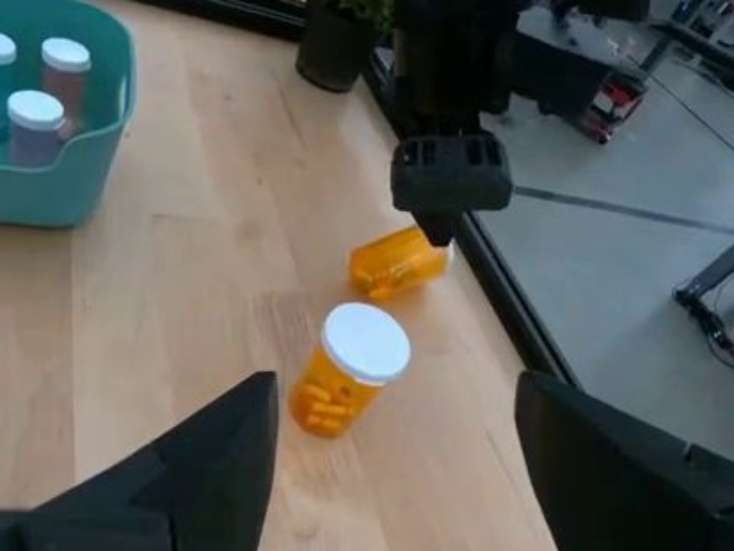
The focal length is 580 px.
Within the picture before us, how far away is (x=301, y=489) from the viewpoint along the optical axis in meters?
0.280

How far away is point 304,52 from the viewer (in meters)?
0.576

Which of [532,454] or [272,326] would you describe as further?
[272,326]

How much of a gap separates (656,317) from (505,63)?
2.365 metres

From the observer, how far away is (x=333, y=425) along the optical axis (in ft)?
0.989

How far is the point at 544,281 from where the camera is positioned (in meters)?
2.211

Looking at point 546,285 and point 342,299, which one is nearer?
point 342,299

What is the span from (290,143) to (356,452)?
0.937ft

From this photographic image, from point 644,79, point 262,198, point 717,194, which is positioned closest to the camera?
point 262,198

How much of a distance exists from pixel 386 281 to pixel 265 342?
9.6cm

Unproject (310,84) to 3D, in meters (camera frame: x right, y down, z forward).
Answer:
(-0.058, -0.193, 0.586)

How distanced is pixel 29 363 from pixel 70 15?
0.227 m

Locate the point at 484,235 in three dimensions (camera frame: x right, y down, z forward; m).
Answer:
(0.097, -0.033, 0.485)

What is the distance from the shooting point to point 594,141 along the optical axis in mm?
3516

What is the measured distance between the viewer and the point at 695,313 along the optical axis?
8.252 ft

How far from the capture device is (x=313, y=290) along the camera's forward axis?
0.381m

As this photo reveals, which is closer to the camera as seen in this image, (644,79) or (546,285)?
(546,285)

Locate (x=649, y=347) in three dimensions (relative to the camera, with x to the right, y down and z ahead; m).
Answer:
(1.056, 0.271, 2.188)

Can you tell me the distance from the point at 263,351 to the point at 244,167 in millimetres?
174

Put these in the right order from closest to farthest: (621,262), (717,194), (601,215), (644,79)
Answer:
(621,262) < (601,215) < (644,79) < (717,194)

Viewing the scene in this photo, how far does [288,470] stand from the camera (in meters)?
0.285

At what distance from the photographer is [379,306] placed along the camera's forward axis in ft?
1.308

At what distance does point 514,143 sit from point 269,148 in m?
2.726
